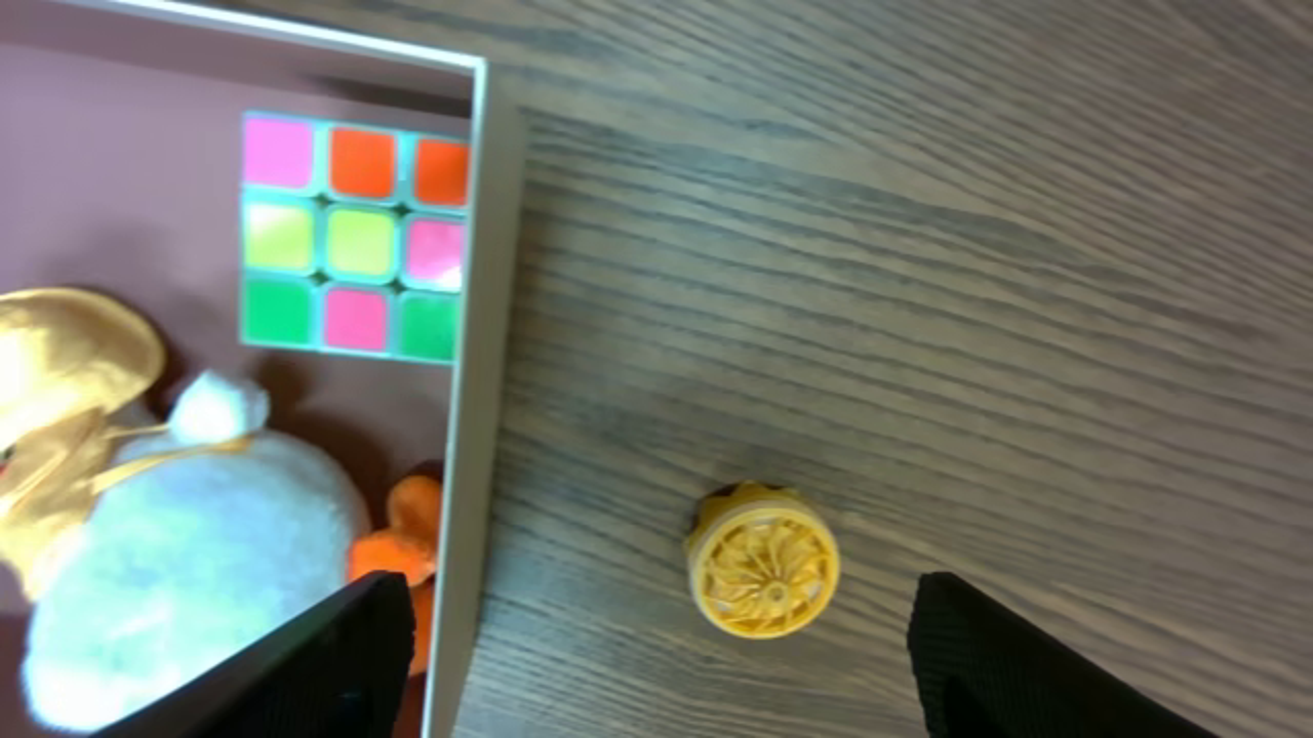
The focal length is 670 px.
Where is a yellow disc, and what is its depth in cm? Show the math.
Location: (760, 546)
Edge pixels: (730, 493), (792, 631)
Span in pixels = √((792 − 730)² + (631 − 493)²) = 151 px
Physical span ≈ 5.3 cm
Distance from the camera = focal length × physical span / span in pixels = 670 × 5.3 / 151 = 23.5 cm
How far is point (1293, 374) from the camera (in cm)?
25.3
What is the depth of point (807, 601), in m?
0.23
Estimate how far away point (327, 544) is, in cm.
18.2
